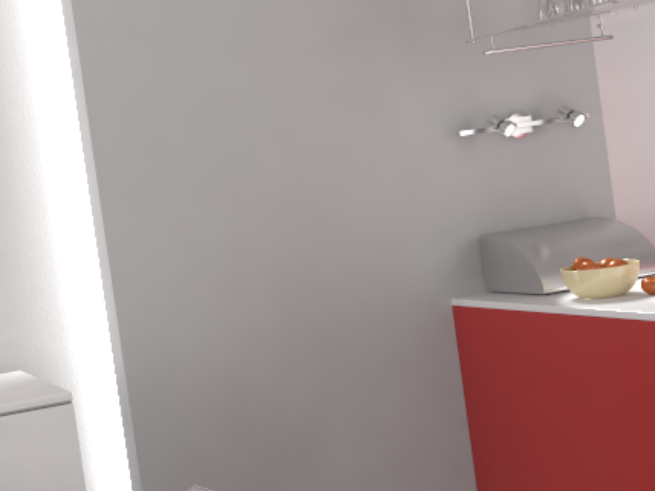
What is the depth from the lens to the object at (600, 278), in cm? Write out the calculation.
Edges: (561, 278), (639, 268)
Actual span across the line of sight ≈ 20.9 cm
Apparent span = √((639 - 561)² + (278 - 268)²) = 79 px
Focal length ≈ 1360 px
Depth = focal length × actual span / apparent span = 1360 × 20.9 / 79 = 359.8 cm
